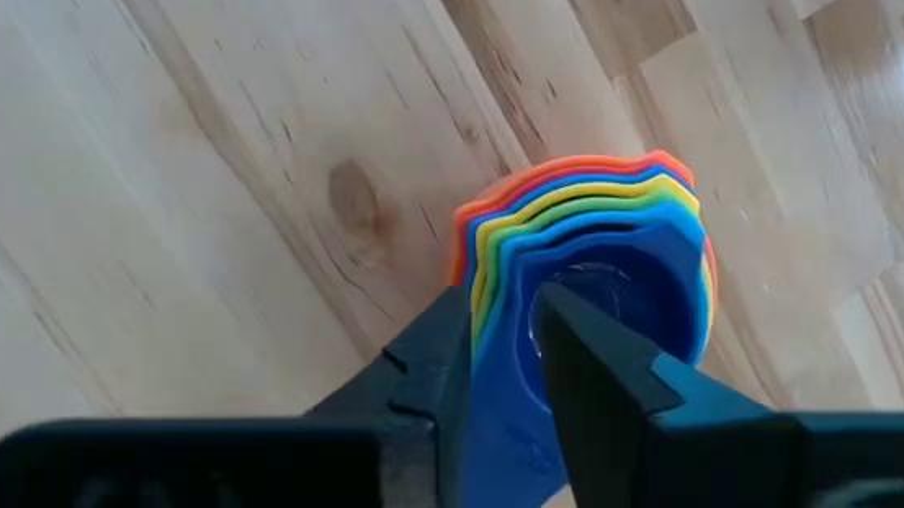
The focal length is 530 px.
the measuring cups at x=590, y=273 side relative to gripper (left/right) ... right
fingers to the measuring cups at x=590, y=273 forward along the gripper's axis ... 4 centimetres
